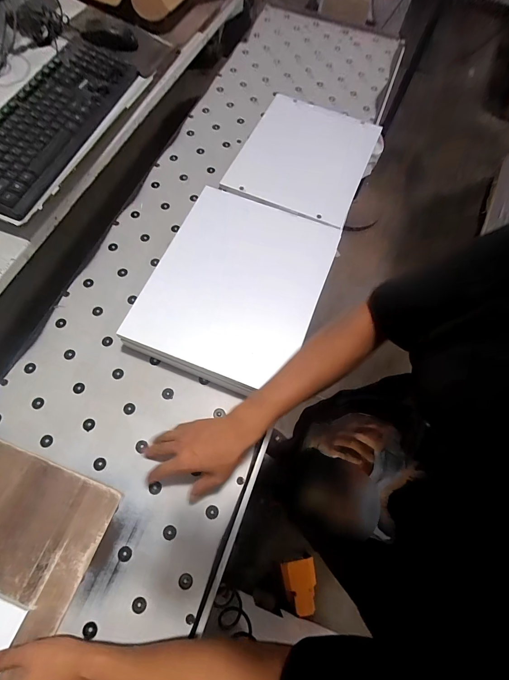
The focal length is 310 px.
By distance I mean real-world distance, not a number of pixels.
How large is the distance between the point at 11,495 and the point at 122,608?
237mm

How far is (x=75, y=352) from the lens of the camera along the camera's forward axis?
54.6cm

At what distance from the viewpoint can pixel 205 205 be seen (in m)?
0.689

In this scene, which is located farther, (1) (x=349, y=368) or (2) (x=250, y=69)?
(2) (x=250, y=69)

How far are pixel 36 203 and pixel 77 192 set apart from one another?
0.303ft

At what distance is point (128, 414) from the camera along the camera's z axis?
50.8 centimetres

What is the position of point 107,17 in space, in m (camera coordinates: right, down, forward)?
(-0.295, -0.623, 0.668)

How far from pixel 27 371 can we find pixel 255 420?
42.9 centimetres

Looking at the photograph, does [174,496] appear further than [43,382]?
No

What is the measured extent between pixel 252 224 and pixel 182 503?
57.3cm

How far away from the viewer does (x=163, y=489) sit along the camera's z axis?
0.461 meters

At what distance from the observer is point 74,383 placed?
52.1 cm

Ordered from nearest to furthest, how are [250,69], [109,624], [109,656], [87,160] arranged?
[109,656]
[109,624]
[87,160]
[250,69]

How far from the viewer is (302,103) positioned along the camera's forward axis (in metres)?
0.906

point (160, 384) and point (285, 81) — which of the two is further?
point (285, 81)

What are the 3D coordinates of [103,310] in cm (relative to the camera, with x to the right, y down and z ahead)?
(-29.8, -5.1, 59.3)

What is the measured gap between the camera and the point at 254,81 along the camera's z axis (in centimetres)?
93.5

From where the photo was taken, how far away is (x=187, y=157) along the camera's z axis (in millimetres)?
803

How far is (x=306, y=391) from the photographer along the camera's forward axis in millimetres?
407

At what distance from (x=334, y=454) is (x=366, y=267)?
1.848 metres

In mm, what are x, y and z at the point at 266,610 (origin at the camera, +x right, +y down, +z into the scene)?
(42, 1006, 1021)

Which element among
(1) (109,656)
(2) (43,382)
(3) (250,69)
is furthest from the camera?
(3) (250,69)

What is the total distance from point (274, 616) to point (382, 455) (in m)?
1.132
